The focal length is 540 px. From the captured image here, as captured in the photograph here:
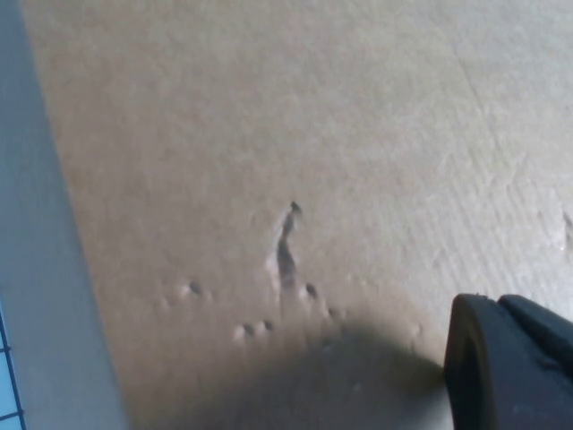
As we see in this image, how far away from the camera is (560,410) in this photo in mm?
74

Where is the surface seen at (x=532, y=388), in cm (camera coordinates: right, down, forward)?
(3.7, 2.4, 8.0)

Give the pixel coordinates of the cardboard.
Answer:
(269, 134)

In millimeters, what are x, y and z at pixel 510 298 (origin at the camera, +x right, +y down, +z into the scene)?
(46, 15, 109)

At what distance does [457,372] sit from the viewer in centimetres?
10.9

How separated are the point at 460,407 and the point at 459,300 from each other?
0.021 meters

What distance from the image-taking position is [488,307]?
0.353 feet

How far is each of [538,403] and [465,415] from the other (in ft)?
0.097

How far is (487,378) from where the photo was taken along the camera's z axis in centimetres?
8.4

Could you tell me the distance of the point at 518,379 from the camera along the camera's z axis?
0.271 feet

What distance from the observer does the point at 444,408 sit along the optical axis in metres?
0.116

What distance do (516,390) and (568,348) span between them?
0.059 feet

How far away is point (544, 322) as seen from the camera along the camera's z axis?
100mm

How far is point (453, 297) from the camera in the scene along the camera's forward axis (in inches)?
4.81
